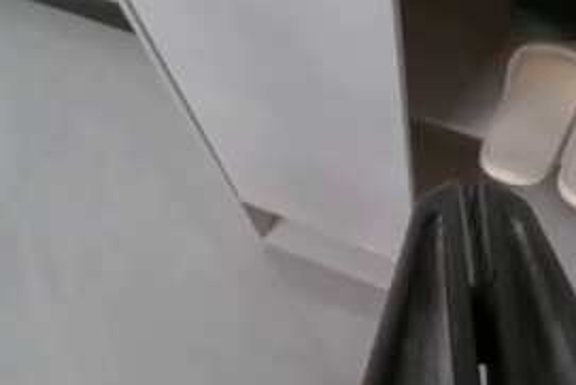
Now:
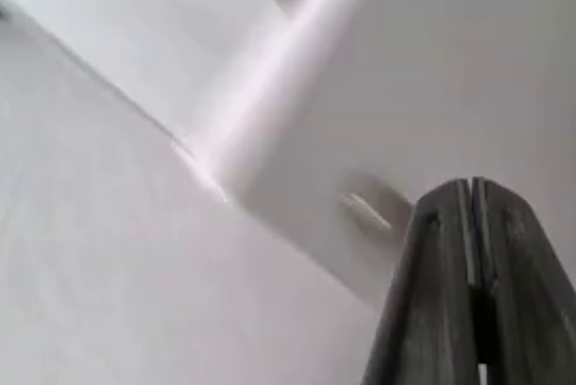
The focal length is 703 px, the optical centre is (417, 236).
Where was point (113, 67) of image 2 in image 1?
[212, 87]
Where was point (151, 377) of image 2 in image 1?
out of view
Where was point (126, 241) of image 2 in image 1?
[128, 247]
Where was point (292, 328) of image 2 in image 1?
[276, 368]
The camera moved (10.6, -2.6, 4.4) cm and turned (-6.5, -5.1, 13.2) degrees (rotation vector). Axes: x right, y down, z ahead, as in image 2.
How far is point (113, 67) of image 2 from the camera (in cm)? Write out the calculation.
Match in image 1: (212, 87)
Lens distortion: small
With the camera's turn undone = (212, 87) rotated by (6.5, 5.1, -13.2) degrees = (236, 51)
Shift in x = 236 - 113 = 123 px
Pixels from centre = 236 - 417 = -181 px
Depth = (focal length * move right - pixels from centre * move ahead) / shift = (703 * 10.6 - (-181) * 4.4) / 123 = (7451.8 - (-796.4)) / 123 = 8248.2 / 123 = 67.1 cm
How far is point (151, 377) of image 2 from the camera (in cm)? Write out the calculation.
Match in image 1: out of view, so can't triangulate
Depth ~ 109.7 cm
